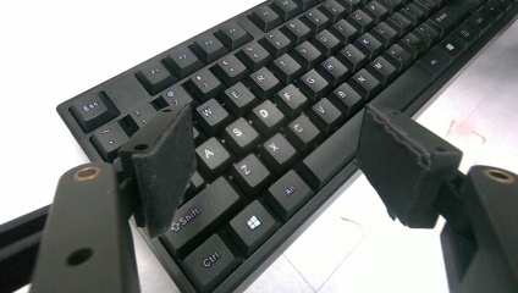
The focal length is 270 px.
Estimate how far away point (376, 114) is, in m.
0.093
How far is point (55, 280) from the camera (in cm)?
4.5
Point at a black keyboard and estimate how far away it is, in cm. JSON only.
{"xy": [277, 76], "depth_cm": 16.2}
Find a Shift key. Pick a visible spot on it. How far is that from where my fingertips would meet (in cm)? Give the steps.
Where the fingertips would meet: at (270, 135), depth ≈ 10.8 cm
Shift key: at (200, 215), depth ≈ 11.9 cm
Ahead = object depth − fingertip depth = 11.9 − 10.8 = 1.1 cm
Right of the fingertips ≈ -3.1 cm
Down from the fingertips ≈ 3.6 cm
Total distance = √(ahead² + right² + down²) = √(1.1² + (-3.1)² + 3.6²) = 4.9 cm
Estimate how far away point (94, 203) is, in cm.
6.2
